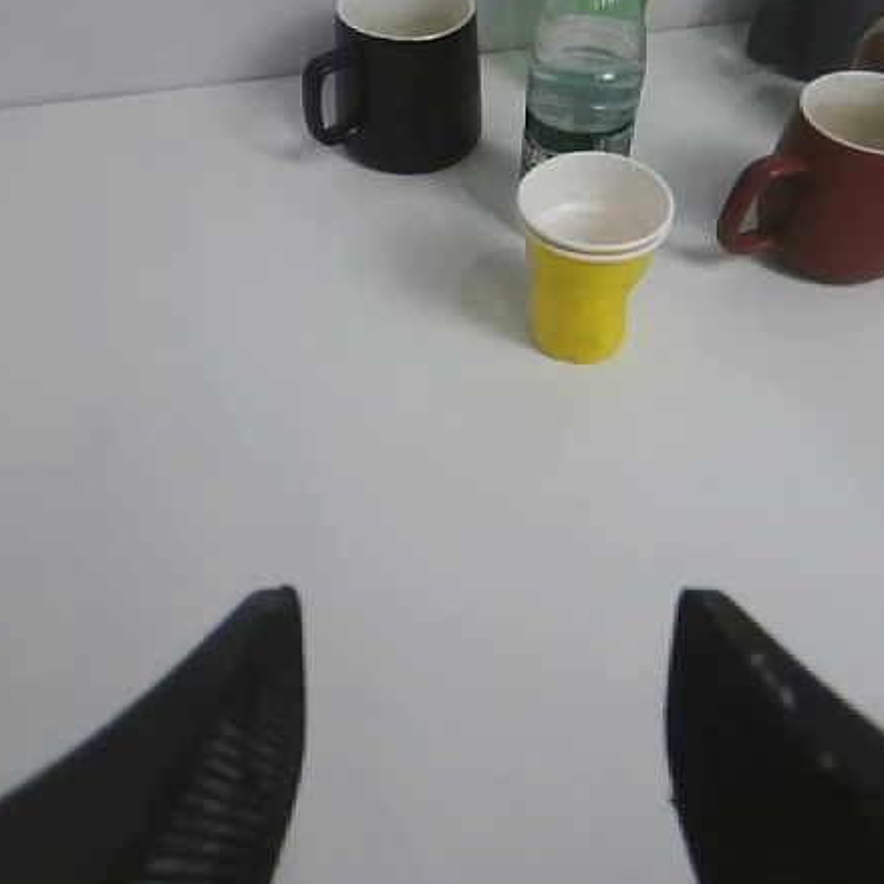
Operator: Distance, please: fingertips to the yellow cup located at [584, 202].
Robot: 15.5 inches.
